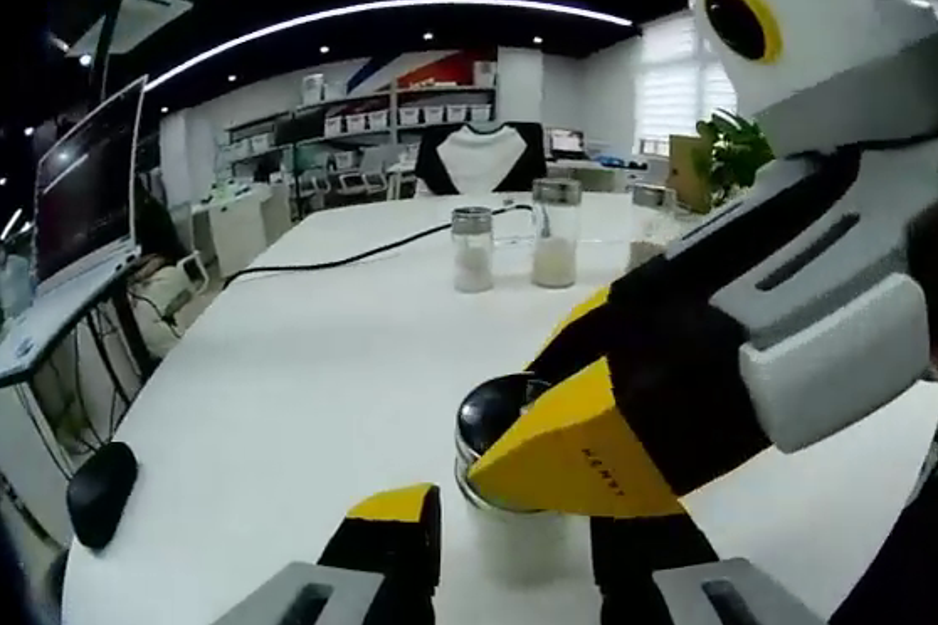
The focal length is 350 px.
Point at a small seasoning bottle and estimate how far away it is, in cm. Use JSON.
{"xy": [471, 224], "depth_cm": 35.9}
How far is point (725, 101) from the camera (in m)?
2.249
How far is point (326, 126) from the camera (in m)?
3.771
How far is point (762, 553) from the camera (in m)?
0.125
